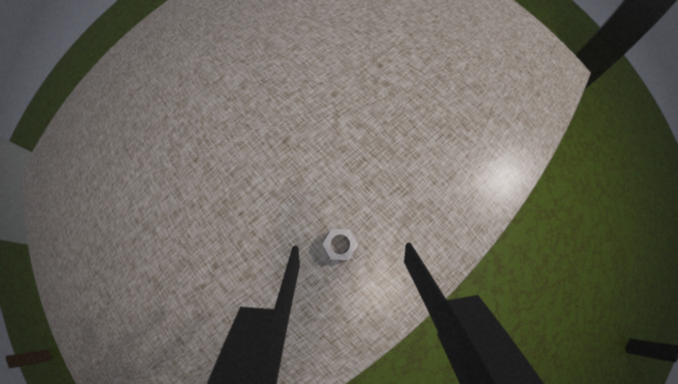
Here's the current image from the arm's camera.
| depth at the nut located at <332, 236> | 31.5 cm |
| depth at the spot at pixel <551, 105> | 38.5 cm |
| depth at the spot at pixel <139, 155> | 37.5 cm |
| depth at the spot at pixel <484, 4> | 46.2 cm |
